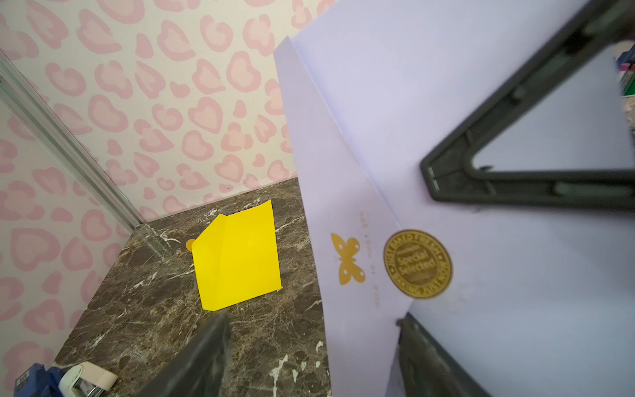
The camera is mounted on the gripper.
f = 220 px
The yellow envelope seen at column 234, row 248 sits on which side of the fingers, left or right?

Left.

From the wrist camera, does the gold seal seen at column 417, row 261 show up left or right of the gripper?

Right.

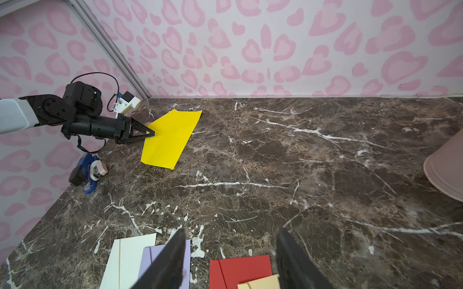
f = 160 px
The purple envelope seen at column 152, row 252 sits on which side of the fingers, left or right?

Left.

